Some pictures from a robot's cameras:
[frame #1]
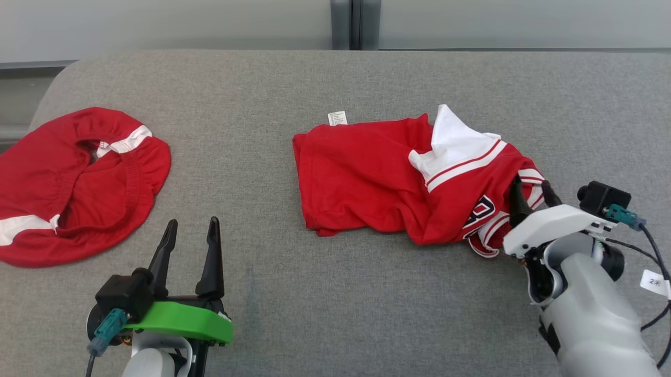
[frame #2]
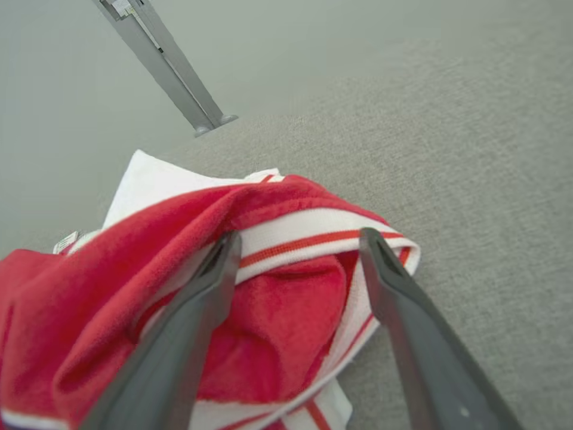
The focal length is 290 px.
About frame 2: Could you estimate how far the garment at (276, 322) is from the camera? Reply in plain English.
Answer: Around 102 mm.
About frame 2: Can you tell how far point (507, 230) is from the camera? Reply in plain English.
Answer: Depth: 123 mm.
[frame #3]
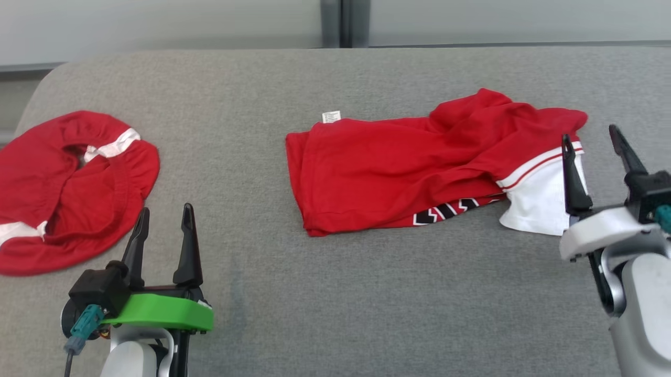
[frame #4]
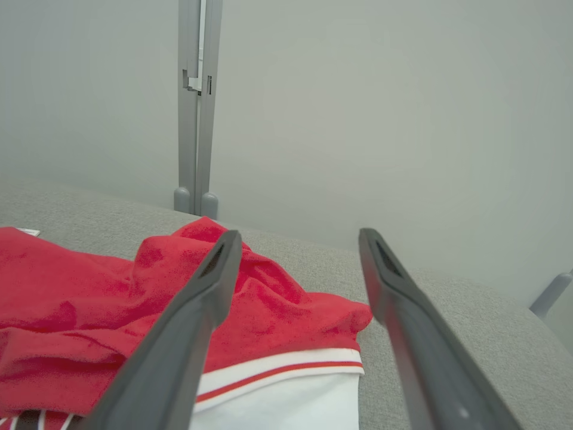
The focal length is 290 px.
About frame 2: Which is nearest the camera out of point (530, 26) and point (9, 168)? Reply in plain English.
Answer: point (530, 26)
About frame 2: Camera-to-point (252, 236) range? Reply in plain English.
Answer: The camera is 107 mm from point (252, 236).
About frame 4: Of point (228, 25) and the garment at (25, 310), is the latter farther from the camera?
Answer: no
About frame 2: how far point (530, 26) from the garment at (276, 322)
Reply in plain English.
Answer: Looks like 273 mm.
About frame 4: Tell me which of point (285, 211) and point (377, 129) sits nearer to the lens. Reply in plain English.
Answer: Point (377, 129) is in front.
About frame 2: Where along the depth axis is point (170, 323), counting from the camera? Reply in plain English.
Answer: Maybe 70 mm.
